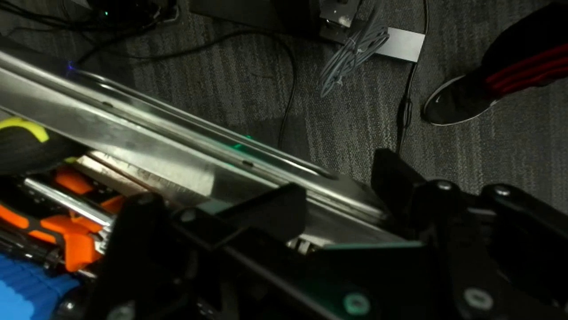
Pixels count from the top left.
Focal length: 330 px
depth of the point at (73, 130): 16.8 cm
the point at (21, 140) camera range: 17.1 cm
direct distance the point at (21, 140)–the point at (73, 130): 3.0 cm
